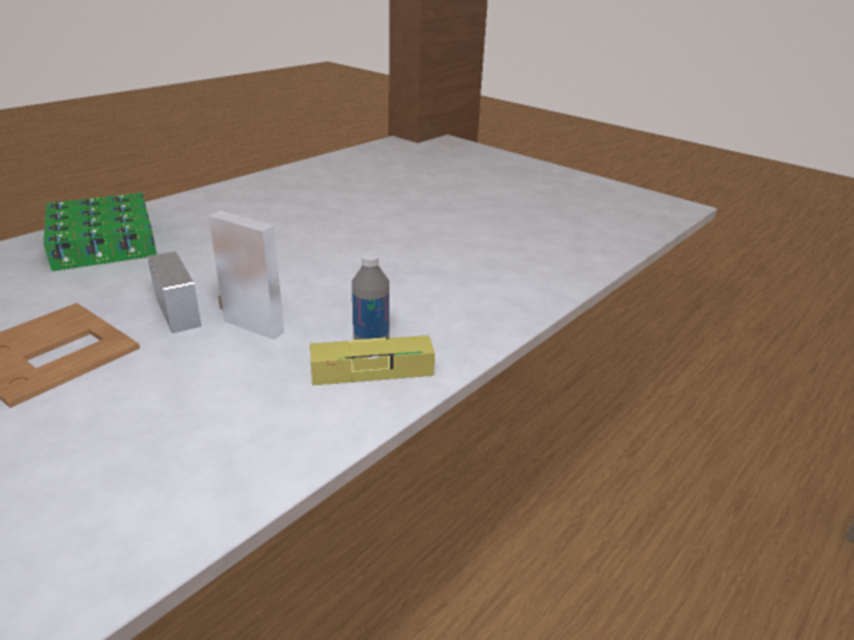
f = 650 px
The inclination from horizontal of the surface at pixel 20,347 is 0 degrees.
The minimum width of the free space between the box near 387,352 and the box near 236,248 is 11 cm.
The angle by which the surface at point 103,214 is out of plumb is 90 degrees.
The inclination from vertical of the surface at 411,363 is 0 degrees.
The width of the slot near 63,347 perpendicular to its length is 5 cm.
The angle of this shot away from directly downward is 59 degrees.
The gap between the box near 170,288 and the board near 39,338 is 6 cm.
